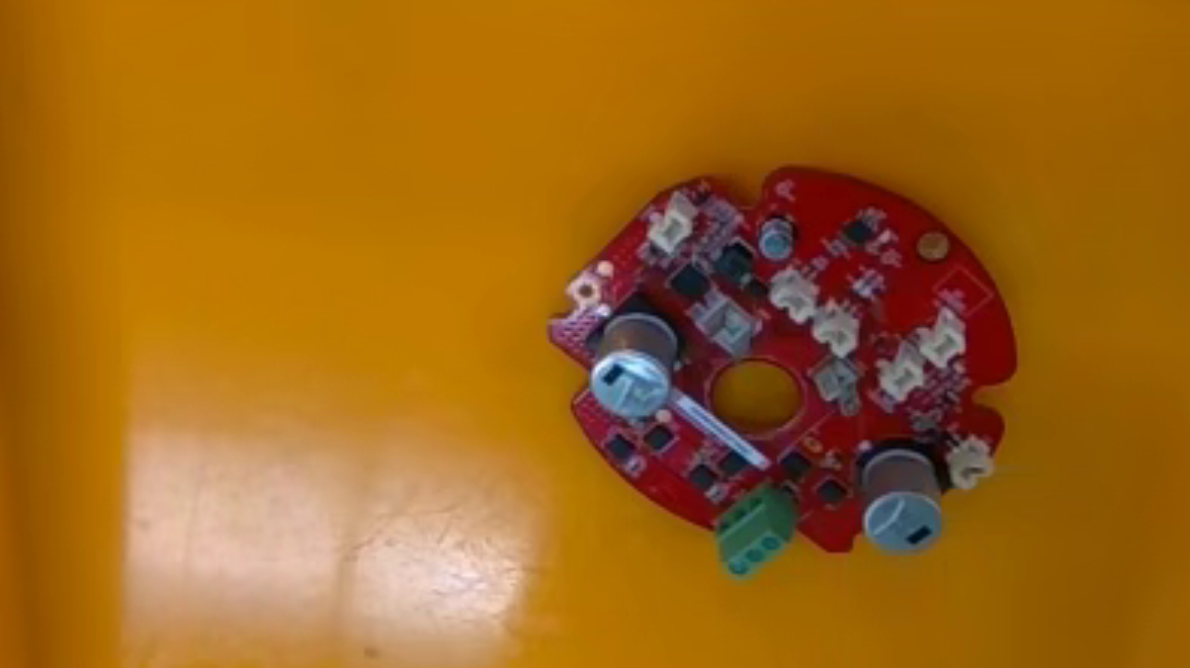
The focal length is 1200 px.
Query: Could a parallel gripper set to 20 cm close around the circuit board?
Result: Yes
Query: The circuit board — depth? Tell me briefly.
Result: It's 24.5 cm away.
